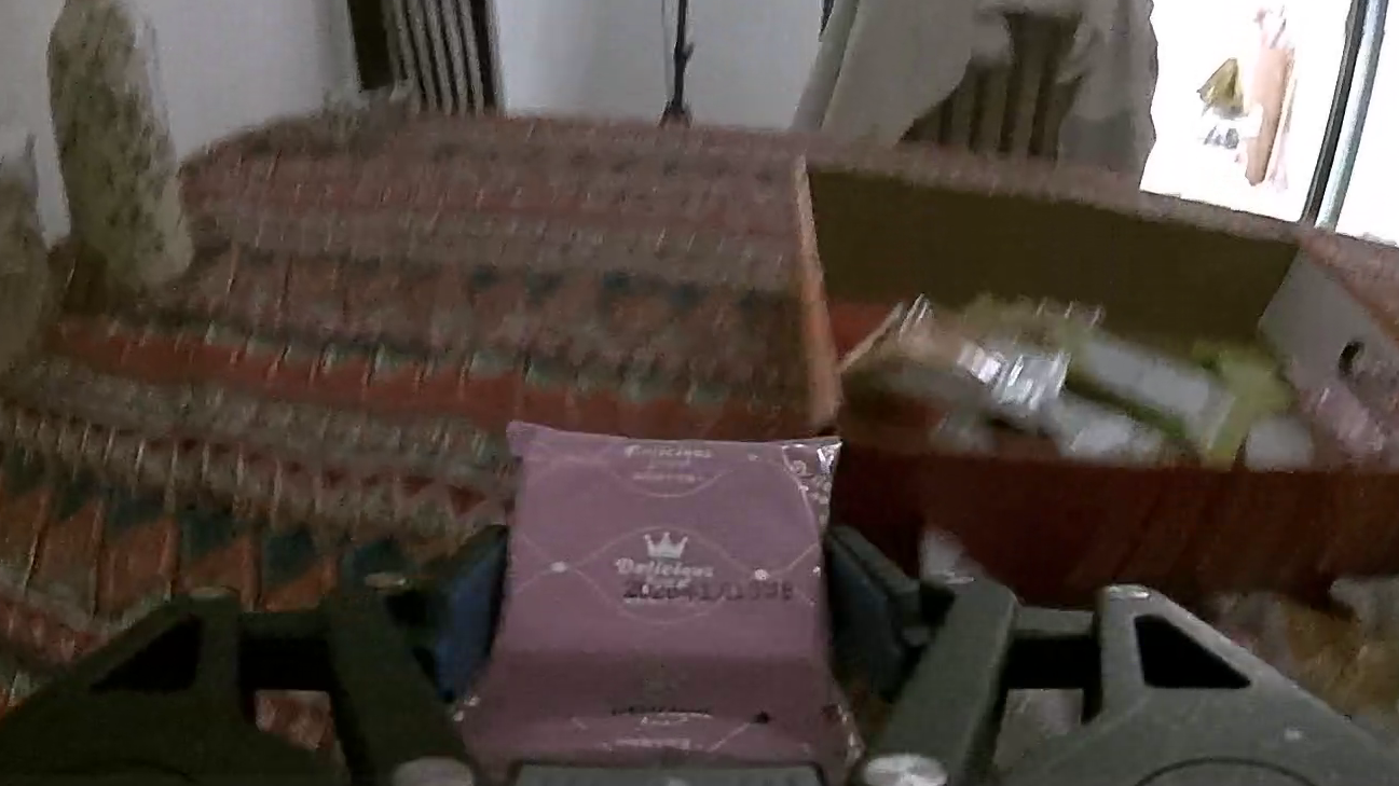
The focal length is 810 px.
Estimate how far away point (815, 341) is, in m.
0.24
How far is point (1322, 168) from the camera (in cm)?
186.6
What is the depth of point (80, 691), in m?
0.06
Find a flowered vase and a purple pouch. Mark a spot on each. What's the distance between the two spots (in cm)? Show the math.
Flowered vase: at (106, 93), depth: about 33.8 cm
Purple pouch: at (663, 628), depth: about 12.7 cm
Gap across the image: about 35.0 cm
Depth gap = 33.8 - 12.7 = 21.1 cm
Total distance = sqrt(gap across the image^2 + depth gap^2) = sqrt(35.0^2 + 21.1^2) = 40.9 cm
